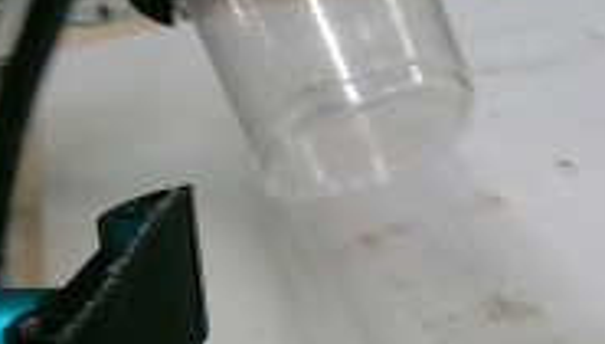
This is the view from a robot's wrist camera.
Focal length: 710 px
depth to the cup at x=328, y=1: 5.3 inches
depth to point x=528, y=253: 12.1 inches
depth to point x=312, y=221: 13.5 inches
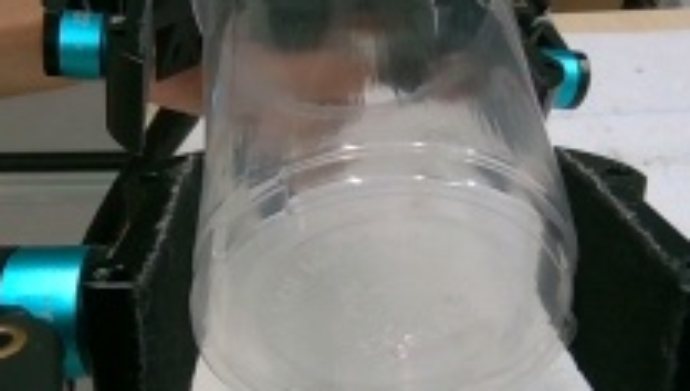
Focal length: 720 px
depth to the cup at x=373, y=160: 3.0 inches
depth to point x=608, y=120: 19.3 inches
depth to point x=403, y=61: 3.4 inches
